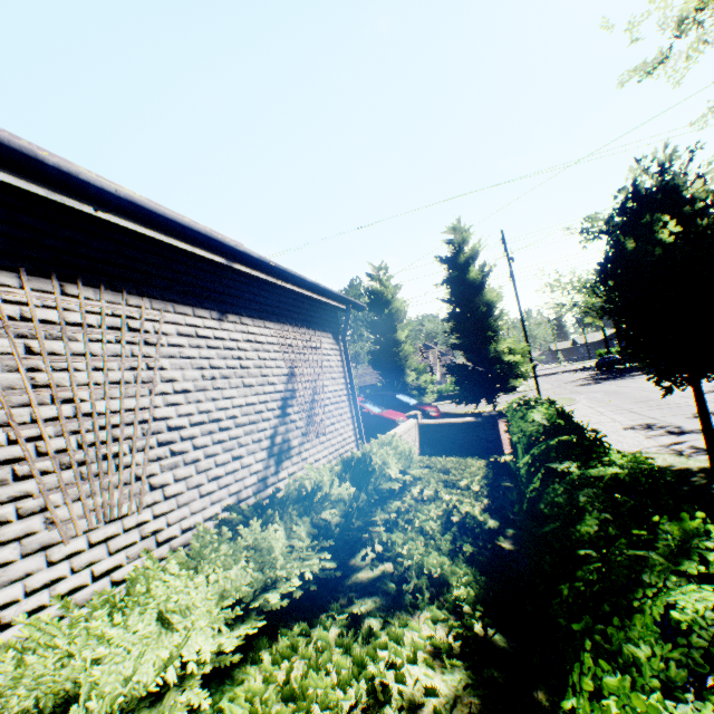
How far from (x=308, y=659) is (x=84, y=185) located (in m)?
3.82

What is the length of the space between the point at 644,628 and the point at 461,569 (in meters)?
3.01

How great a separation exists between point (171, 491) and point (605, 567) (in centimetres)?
329

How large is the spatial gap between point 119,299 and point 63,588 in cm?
218

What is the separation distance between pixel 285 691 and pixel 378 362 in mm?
22024

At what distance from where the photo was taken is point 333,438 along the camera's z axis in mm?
6340

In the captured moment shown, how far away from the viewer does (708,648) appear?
4.75 feet

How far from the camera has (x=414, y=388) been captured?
23156 millimetres

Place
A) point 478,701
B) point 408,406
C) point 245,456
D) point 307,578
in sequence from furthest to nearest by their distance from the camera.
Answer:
point 408,406, point 245,456, point 307,578, point 478,701

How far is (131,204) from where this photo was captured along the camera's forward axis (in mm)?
2943

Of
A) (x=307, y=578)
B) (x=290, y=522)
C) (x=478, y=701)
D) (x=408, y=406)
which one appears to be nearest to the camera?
(x=478, y=701)

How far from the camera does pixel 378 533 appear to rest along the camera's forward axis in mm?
4727

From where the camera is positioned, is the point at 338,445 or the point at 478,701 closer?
the point at 478,701

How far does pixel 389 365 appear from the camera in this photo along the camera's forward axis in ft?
77.7

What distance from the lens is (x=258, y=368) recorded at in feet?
15.6

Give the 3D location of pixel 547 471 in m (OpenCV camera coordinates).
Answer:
(2.31, 1.39, 4.34)

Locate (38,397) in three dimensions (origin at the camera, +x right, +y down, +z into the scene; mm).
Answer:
(-2178, 278, 2441)

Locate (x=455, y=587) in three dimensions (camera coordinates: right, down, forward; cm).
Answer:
(105, 245, 379)

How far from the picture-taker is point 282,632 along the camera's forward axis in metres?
2.98

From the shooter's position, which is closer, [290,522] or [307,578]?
[307,578]

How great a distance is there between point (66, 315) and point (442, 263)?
22.7 m

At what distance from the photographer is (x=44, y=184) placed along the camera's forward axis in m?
2.46

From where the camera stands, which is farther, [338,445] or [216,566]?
[338,445]
